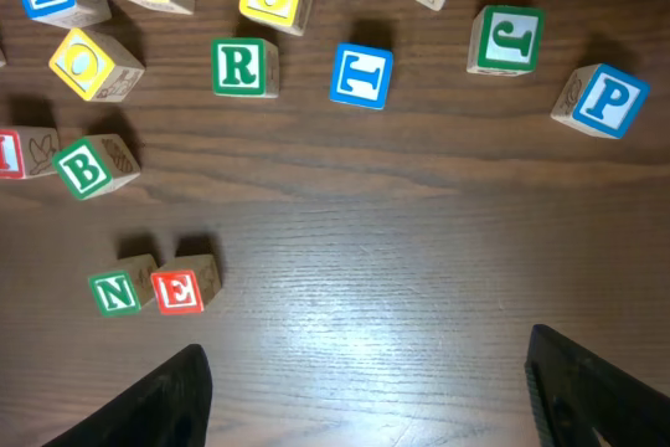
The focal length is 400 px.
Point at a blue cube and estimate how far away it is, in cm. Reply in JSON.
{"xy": [364, 63], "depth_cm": 21.3}
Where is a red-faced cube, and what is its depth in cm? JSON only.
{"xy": [16, 149], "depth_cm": 24.2}
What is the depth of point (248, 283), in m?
0.286
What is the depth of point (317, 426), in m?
0.313
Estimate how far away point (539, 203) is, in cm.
25.4
